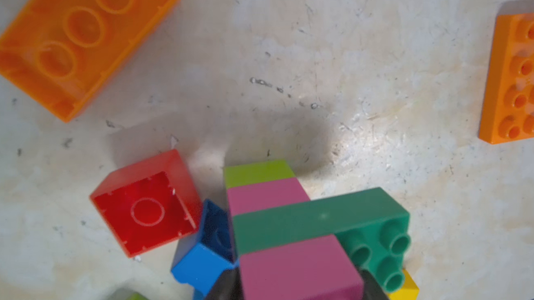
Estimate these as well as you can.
**Question:** How far ahead, along the approach direction, is the long green brick located at (265, 171) from the gripper fingers in centimeters? A rough figure will do. Spell it out.
**Answer:** Four centimetres

**Question:** sideways + vertical offset from gripper axis to the long green brick located at (265, 171)
Measure in centimeters. A rough figure will do. Spell it out.
**Answer:** Left: one centimetre, up: one centimetre

